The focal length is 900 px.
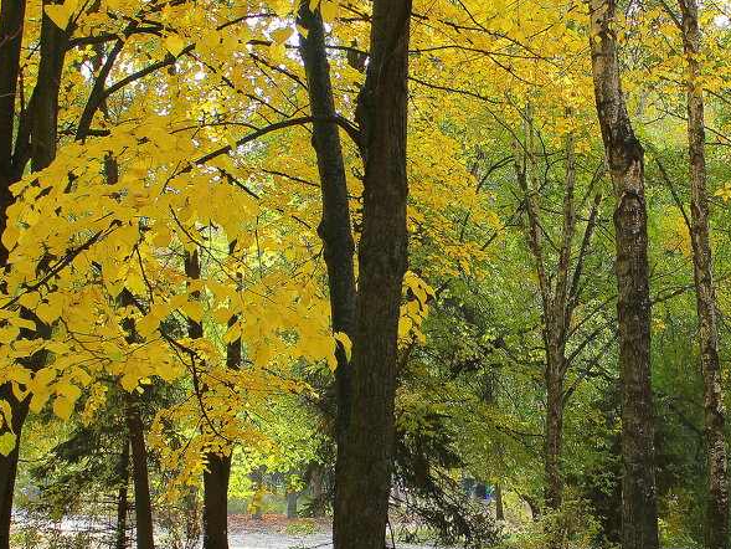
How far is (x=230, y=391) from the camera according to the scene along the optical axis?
33.3 feet

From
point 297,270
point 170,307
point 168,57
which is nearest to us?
point 170,307

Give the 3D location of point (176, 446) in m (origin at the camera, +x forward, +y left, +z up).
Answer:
(14.04, 2.75, -2.57)

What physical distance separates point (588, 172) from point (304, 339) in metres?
14.7

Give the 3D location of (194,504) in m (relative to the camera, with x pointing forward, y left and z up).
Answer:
(17.82, 3.18, -4.39)

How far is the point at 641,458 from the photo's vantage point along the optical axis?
678 cm

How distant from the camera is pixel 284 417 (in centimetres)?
1760

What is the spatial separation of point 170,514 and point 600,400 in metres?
8.76

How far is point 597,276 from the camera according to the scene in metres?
18.3

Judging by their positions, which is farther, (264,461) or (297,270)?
(264,461)

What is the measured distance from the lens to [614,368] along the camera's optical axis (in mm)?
20715

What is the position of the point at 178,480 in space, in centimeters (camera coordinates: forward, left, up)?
(1269, 247, -278)

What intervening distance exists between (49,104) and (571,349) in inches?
622

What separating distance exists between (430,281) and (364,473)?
11261 mm

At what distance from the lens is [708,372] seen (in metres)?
8.21

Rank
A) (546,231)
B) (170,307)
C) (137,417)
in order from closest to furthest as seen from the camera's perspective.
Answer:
(170,307) < (137,417) < (546,231)

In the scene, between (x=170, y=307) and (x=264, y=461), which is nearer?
(x=170, y=307)

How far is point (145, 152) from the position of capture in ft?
12.1

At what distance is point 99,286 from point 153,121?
90 centimetres

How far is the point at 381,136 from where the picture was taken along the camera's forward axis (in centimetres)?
507

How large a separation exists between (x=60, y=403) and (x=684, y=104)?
1057 cm

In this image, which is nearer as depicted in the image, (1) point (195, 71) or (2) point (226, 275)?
(2) point (226, 275)

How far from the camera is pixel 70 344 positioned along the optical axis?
376 centimetres
